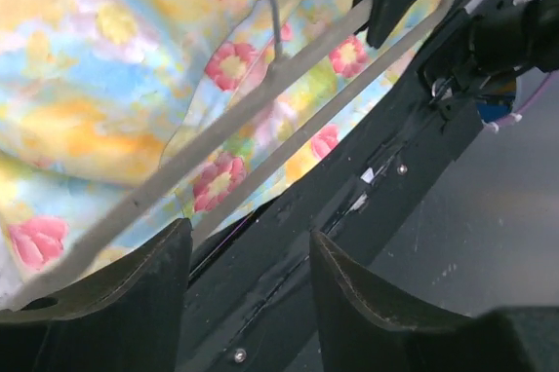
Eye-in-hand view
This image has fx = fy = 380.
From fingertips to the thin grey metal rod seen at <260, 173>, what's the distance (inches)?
6.0
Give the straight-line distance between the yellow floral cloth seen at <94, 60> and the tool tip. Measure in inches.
5.5
